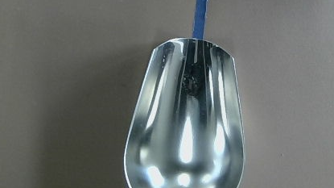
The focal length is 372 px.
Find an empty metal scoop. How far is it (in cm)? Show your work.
Location: (184, 133)
Edges: (131, 122), (243, 138)
Span in pixels = √((243 − 131)² + (138 − 122)²) = 113 px
Actual span ≈ 9.7 cm
Distance = focal length × actual span ÷ span in pixels = 372 × 9.7 ÷ 113 = 31.9 cm
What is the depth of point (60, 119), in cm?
33.8
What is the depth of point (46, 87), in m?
0.337
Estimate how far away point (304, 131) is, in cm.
33.8
